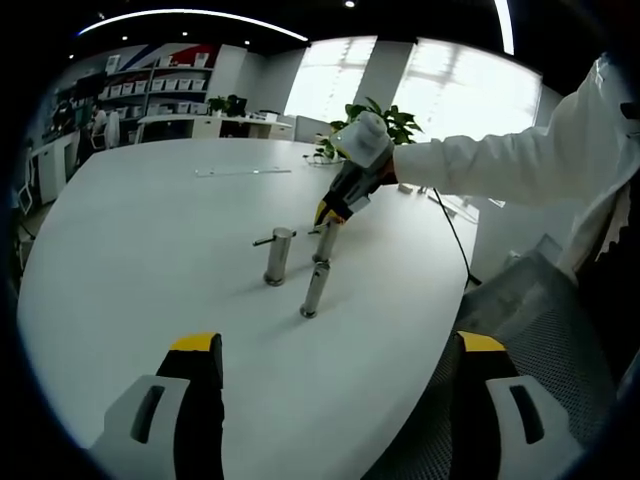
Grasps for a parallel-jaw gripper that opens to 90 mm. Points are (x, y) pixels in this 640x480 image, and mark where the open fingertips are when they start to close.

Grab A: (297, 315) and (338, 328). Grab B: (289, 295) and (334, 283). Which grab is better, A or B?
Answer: B

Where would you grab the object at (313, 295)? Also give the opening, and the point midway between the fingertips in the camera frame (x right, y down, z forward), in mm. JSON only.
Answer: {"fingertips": [[297, 284], [333, 296]], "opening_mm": 36, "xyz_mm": [-19, 44, 198]}

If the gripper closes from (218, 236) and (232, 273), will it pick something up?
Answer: No

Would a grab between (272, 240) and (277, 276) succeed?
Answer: Yes

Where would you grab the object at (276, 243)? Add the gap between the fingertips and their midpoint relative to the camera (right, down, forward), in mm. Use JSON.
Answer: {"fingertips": [[244, 255], [300, 256]], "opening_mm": 62, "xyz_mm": [-65, 13, 219]}

